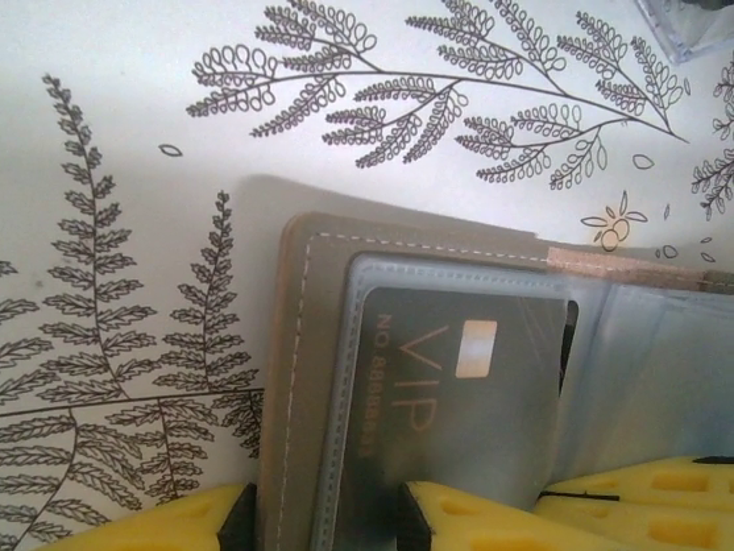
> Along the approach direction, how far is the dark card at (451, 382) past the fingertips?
0.4 inches.
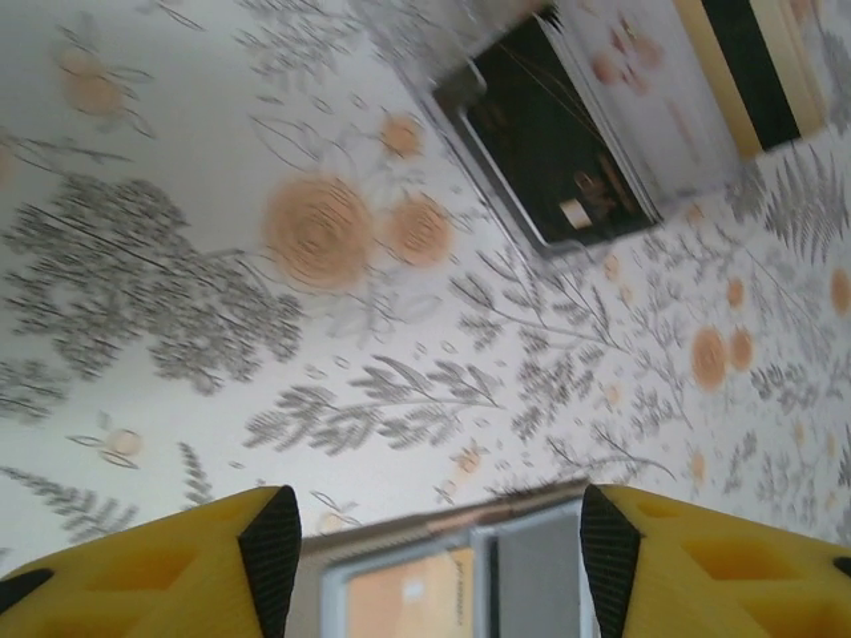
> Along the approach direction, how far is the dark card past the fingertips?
5.4 inches.
